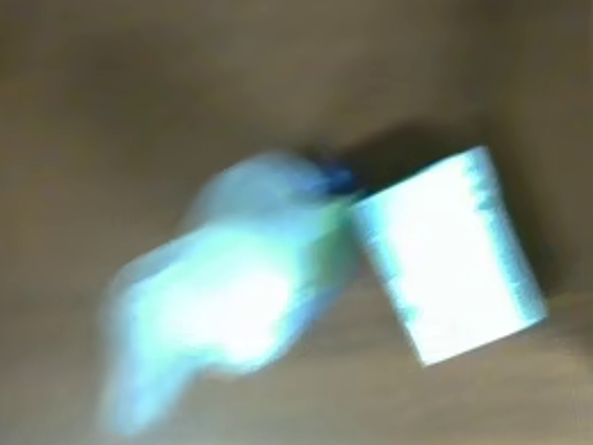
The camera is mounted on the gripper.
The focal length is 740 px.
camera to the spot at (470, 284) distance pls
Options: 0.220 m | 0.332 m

0.332 m

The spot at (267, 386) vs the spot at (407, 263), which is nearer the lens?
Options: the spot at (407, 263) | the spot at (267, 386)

the spot at (407, 263)

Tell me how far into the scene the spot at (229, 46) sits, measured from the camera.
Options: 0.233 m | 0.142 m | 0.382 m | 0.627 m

0.382 m

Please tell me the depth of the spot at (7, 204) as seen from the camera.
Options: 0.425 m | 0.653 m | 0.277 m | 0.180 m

0.425 m

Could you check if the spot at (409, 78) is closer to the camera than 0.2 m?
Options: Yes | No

No

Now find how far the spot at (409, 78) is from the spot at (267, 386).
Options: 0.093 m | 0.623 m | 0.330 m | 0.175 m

0.175 m

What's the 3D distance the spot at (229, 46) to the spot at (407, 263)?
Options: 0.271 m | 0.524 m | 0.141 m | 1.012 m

0.141 m

